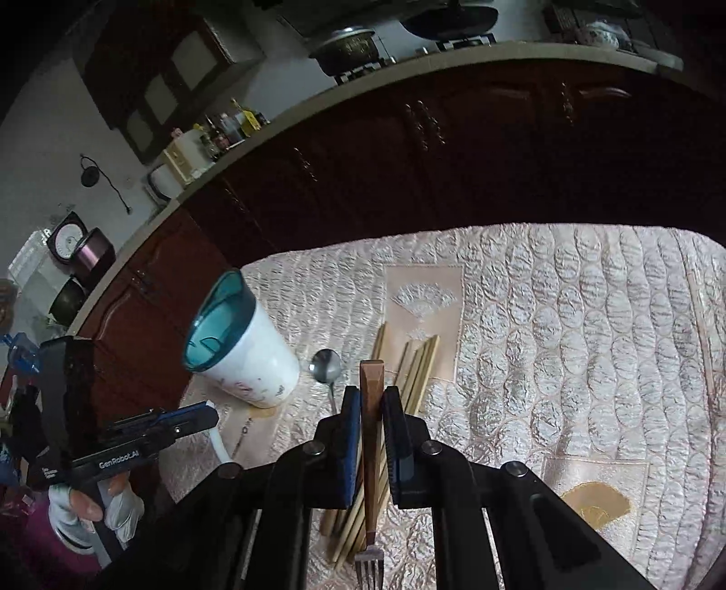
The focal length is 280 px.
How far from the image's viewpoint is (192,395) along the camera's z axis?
0.416 metres

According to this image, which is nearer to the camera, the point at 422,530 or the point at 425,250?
the point at 422,530

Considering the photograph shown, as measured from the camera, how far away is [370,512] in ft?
0.447

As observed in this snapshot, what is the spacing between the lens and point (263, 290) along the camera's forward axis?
46.2cm

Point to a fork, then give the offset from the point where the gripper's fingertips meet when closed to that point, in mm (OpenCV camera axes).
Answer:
[371, 377], offset (0, -12, -11)

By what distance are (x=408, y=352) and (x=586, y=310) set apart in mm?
201

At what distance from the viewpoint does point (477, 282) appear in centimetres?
28.9

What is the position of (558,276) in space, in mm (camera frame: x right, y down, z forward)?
(200, -46, 241)

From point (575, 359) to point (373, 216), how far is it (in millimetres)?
883

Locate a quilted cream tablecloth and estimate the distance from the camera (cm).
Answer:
(567, 341), 22.1 cm

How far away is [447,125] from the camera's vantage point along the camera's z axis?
24.42 inches

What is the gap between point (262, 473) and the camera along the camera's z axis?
6.9cm

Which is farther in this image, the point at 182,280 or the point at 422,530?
the point at 182,280

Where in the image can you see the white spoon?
(220, 447)

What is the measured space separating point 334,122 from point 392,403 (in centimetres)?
87.7

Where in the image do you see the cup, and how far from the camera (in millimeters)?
(247, 345), 269 millimeters

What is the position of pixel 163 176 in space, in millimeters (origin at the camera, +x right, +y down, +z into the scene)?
(-1106, -777, 1056)

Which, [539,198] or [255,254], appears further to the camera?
[255,254]

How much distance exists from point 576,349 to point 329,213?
970 millimetres

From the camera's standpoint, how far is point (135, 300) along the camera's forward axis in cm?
93.6

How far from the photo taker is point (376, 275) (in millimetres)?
359
